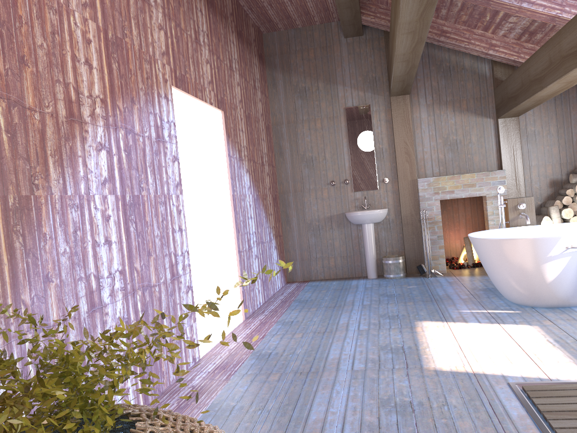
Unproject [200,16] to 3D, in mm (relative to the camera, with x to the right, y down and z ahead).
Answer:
(-827, -1877, 4683)

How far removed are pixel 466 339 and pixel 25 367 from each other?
2.93 metres

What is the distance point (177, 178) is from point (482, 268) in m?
4.72

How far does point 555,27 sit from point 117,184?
4.85 meters

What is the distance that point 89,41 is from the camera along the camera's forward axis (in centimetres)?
282

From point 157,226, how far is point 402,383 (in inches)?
74.1

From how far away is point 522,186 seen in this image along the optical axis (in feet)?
21.7

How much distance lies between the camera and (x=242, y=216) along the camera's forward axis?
213 inches

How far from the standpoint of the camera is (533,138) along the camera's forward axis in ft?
21.8

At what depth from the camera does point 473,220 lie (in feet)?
26.1

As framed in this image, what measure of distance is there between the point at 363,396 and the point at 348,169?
15.1 feet

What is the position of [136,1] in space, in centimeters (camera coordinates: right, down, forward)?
(-104, -147, 343)

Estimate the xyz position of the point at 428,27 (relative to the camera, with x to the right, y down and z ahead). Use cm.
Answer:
(114, -155, 409)

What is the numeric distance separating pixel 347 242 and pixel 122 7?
470 cm

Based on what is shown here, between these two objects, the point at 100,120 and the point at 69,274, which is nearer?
the point at 69,274

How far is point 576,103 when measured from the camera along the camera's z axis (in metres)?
6.54

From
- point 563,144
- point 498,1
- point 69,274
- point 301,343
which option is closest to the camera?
point 69,274

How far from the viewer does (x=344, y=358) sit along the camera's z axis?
3557 millimetres

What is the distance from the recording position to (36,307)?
2.21 meters

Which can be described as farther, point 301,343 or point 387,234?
point 387,234

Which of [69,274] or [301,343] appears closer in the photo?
[69,274]

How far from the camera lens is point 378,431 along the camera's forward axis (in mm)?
2412

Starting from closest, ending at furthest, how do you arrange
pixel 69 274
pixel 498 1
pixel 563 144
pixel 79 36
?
1. pixel 69 274
2. pixel 79 36
3. pixel 498 1
4. pixel 563 144
